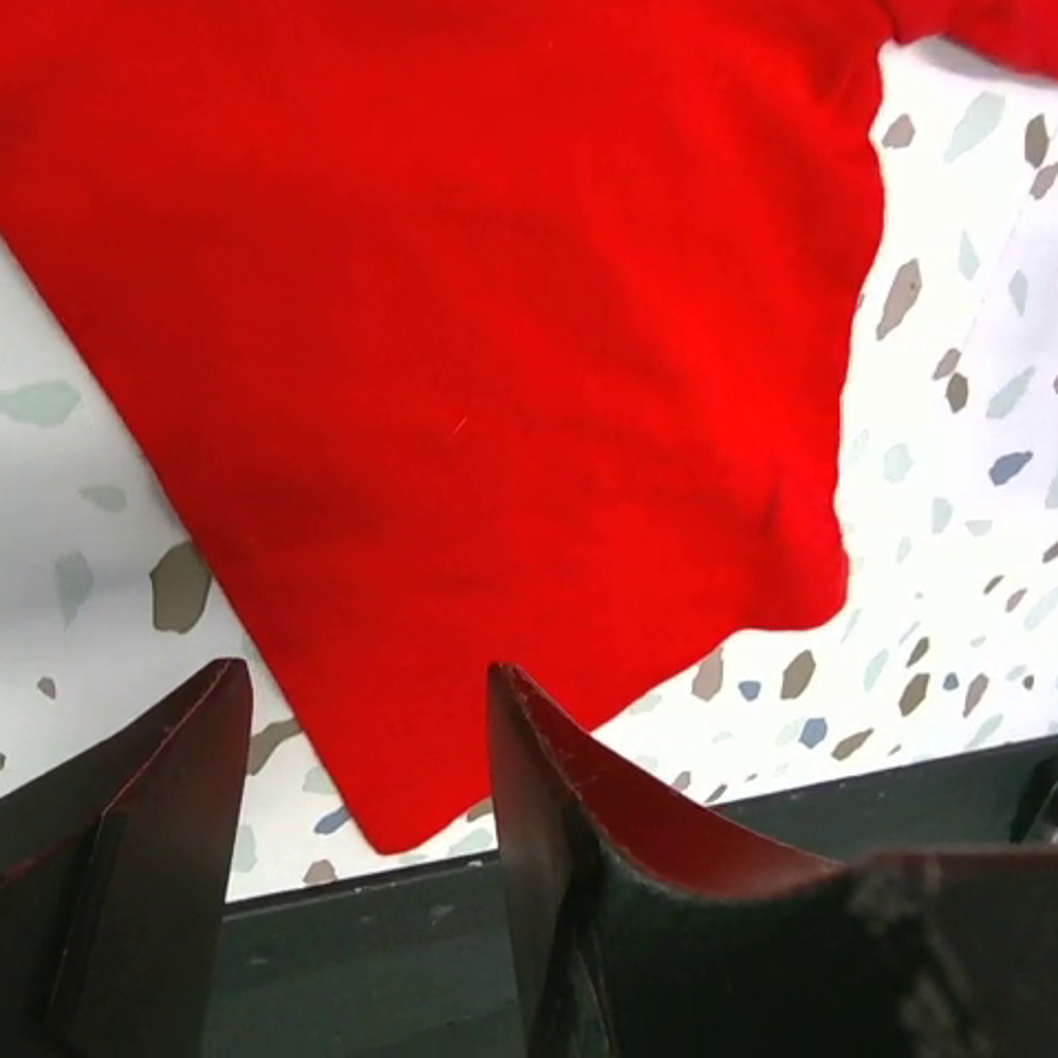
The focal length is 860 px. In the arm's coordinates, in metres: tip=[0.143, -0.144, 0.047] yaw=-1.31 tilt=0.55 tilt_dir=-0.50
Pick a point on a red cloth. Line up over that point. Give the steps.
Red cloth: pixel (455, 298)
Where the gripper would land: (296, 574)
Error right in the picture ≈ 0.034 m
Error up in the picture ≈ 0.055 m
Picture right, in the arm's axes = (cos(yaw), sin(yaw)) = (cos(-1.31), sin(-1.31)) = (0.258, -0.966)
Picture up, in the arm's axes = (-sin(yaw), cos(yaw)) = (0.966, 0.258)
Move = error right × picture right + error up × picture up = 0.034 × (0.258, -0.966) + 0.055 × (0.966, 0.258) = (0.062, -0.019) m
Goal = tip + move = (0.143, -0.144) + (0.062, -0.019) = (0.205, -0.163) m
Distance to move = √(0.062² + (-0.019)²) = 0.065 m
Lined up before moving (within 0.02 m)? 0.065 ≥ 0.02, so no
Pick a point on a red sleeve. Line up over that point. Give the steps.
Red sleeve: pixel (1048, 38)
Where the gripper would land: (296, 574)
Error right in the picture ≈ 0.187 m
Error up in the picture ≈ 0.106 m
Picture right, in the arm's axes = (cos(yaw), sin(yaw)) = (cos(-1.31), sin(-1.31)) = (0.258, -0.966)
Picture up, in the arm's axes = (-sin(yaw), cos(yaw)) = (0.966, 0.258)
Move = error right × picture right + error up × picture up = 0.187 × (0.258, -0.966) + 0.106 × (0.966, 0.258) = (0.151, -0.153) m
Goal = tip + move = (0.143, -0.144) + (0.151, -0.153) = (0.294, -0.297) m
Distance to move = √(0.151² + (-0.153)²) = 0.215 m
Lined up before moving (within 0.02 m)? 0.215 ≥ 0.02, so no
